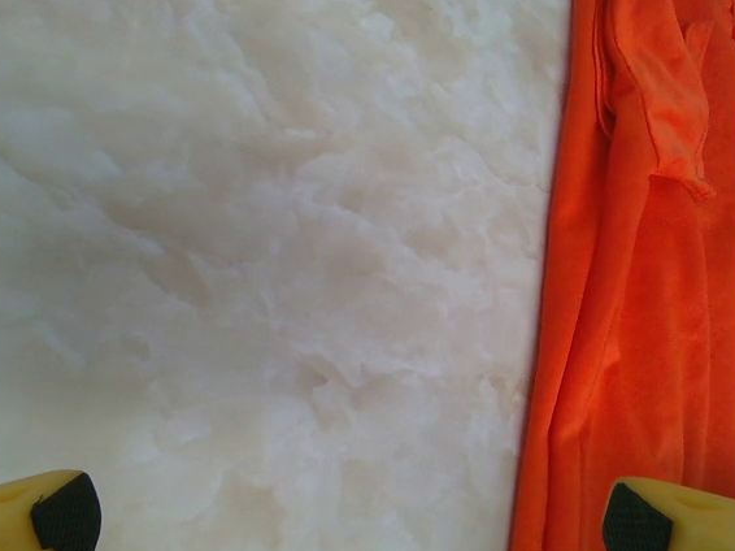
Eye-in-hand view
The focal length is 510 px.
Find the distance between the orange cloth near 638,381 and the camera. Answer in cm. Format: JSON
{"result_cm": 27.7}
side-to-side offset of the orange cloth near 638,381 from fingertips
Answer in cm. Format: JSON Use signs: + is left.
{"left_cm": -15.7}
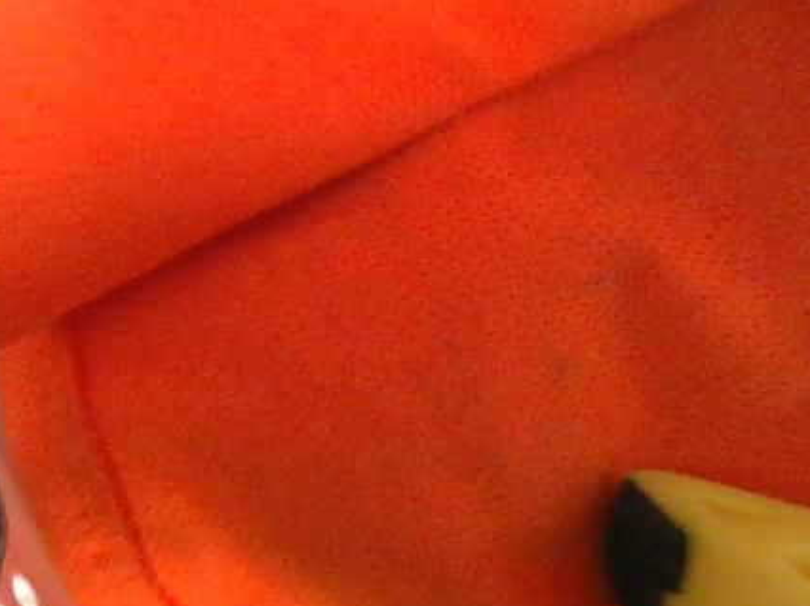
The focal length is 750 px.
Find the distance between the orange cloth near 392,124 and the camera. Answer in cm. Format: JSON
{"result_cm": 8.4}
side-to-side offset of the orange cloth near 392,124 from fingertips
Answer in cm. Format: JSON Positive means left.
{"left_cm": -1.0}
